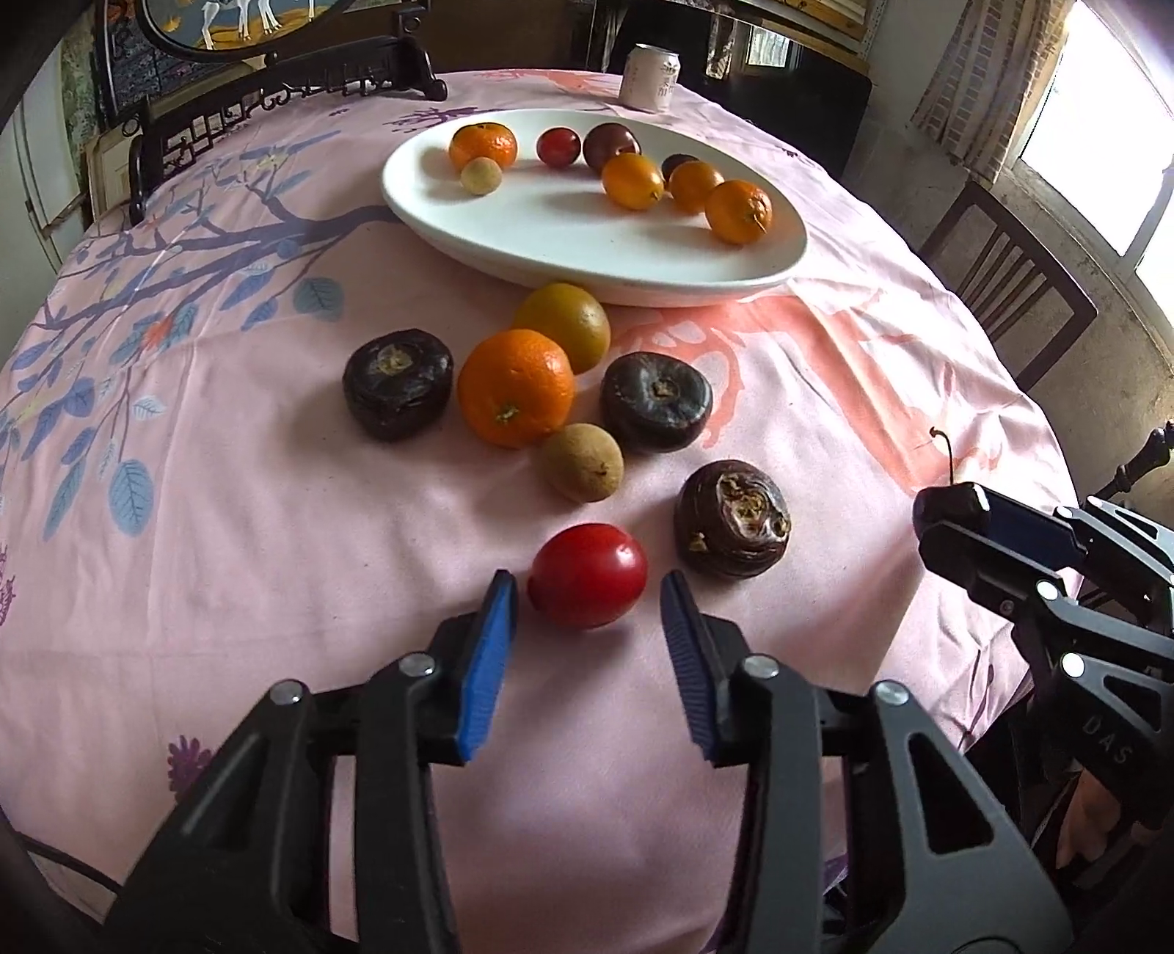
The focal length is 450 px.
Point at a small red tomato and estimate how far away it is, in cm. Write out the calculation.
Pixel: (588, 574)
Edge pixels: (550, 619), (625, 532)
Apparent span = sqrt((625 - 550)^2 + (619 - 532)^2) = 115 px
Actual span ≈ 3.1 cm
Depth = focal length * actual span / apparent span = 450 * 3.1 / 115 = 12.1 cm
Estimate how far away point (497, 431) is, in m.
0.140
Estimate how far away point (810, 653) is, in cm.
12.8
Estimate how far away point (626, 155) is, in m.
0.225
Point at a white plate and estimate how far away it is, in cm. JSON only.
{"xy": [548, 227], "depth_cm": 22.2}
